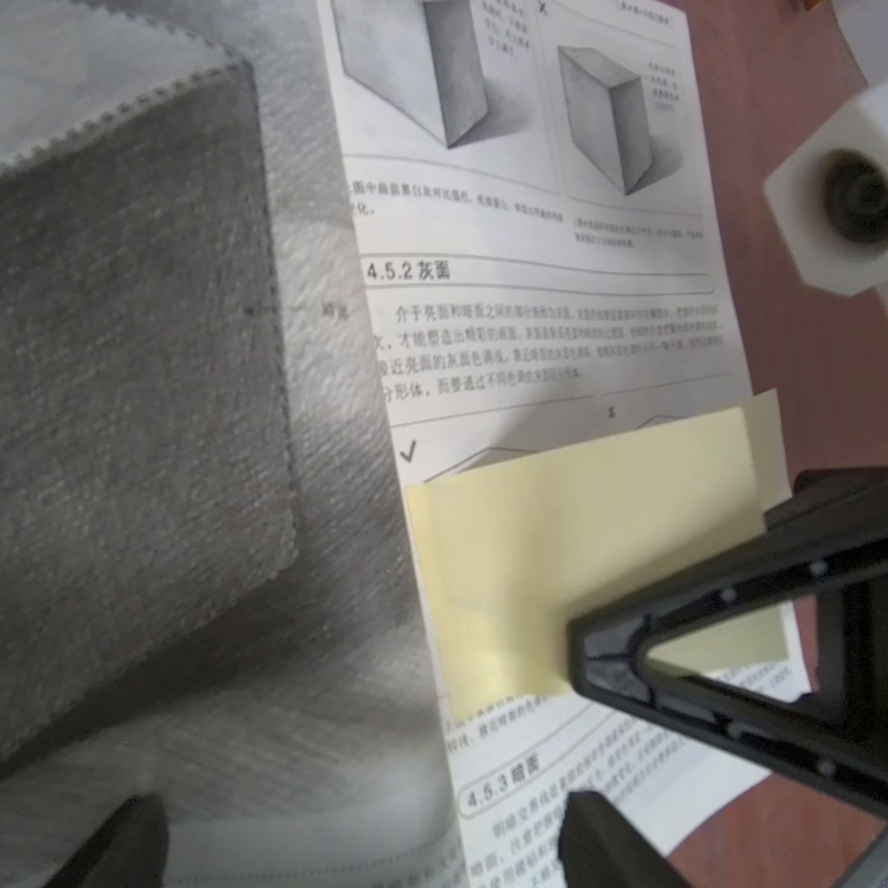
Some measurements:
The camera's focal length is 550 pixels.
Question: Up or down in the image to point at the printed page at (529, 184)? Reply in plain English.
Answer: Looks like up.

Question: For the fingers to point straight at the yellow sticky note at (632, 492), how much horizontal and vertical travel is needed? I need it in inches. Reply in plain English.
Answer: 2.6in to the right and 1.0in up in the gripper frame.

Question: How far ahead of the fingertips, along the approach axis, is the printed page at (529, 184)? I need it in inches. Reply in plain English.
Answer: Around 4.6in to go.

Question: Is the printed page at (529, 184) located on the left relative to the gripper in this image? True or false?
Answer: False.

